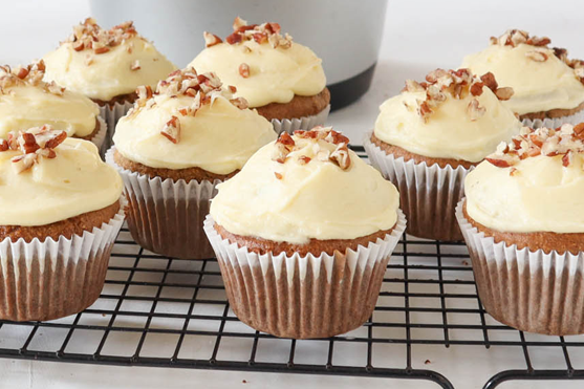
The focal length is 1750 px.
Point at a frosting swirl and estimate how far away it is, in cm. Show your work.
Position in the image: (305, 193)
Endpoints: (215, 195), (395, 189)
Span in pixels = √((395 - 215)² + (195 - 189)²) = 180 px
Physical span ≈ 7.0 cm
Depth = focal length · physical span / span in pixels = 1750 · 7.0 / 180 = 68.1 cm
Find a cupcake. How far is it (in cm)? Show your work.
Position in the image: (303, 236)
Endpoints: (288, 337), (321, 128)
Span in pixels = √((321 - 288)² + (337 - 128)²) = 212 px
Physical span ≈ 8.2 cm
Depth = focal length · physical span / span in pixels = 1750 · 8.2 / 212 = 67.7 cm
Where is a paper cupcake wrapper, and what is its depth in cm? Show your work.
Position in the image: (303, 285)
Endpoints: (226, 287), (381, 283)
Span in pixels = √((381 - 226)² + (287 - 283)²) = 155 px
Physical span ≈ 6.0 cm
Depth = focal length · physical span / span in pixels = 1750 · 6.0 / 155 = 67.7 cm
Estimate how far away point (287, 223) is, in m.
0.675
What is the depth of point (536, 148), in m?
0.693
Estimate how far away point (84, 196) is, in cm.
69.5
